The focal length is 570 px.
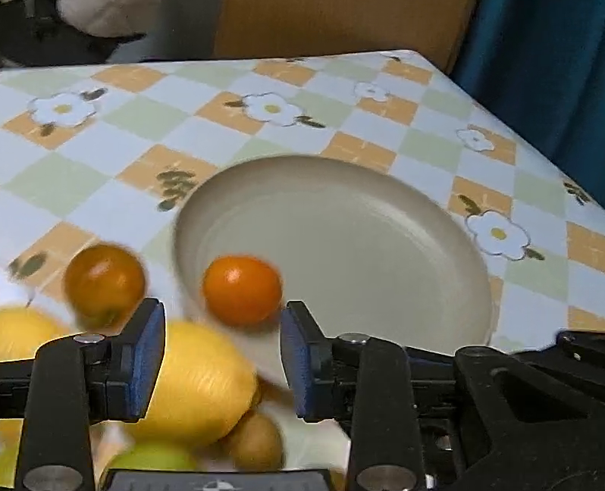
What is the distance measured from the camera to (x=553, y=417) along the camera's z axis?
0.083 meters

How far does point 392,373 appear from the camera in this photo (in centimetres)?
9.7

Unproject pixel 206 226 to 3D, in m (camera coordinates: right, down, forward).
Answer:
(-0.058, -0.012, 0.342)

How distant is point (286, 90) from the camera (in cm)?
52.1

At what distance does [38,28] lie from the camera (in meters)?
0.937

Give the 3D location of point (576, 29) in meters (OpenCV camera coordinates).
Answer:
(0.332, -0.240, 0.577)

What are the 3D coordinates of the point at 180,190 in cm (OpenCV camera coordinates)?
(-8.3, -3.7, 37.9)

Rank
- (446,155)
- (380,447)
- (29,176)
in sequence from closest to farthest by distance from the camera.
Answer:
1. (380,447)
2. (29,176)
3. (446,155)

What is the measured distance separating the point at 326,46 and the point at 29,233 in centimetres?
50.4

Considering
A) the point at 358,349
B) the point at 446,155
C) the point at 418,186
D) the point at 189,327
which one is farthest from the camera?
the point at 446,155

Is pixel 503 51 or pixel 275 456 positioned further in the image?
pixel 503 51

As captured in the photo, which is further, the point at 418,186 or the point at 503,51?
the point at 503,51

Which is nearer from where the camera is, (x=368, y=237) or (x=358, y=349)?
(x=358, y=349)

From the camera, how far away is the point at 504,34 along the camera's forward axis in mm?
648

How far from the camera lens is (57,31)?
953 mm

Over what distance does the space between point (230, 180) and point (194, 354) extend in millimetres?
161

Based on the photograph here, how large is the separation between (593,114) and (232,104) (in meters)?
0.416

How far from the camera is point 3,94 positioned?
16.37 inches

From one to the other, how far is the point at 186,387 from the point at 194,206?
14.1 cm

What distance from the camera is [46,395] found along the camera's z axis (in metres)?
0.080

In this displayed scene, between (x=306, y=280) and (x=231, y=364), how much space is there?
0.368 ft

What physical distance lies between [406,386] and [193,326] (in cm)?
16.1

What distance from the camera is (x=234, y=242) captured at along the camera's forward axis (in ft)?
1.126
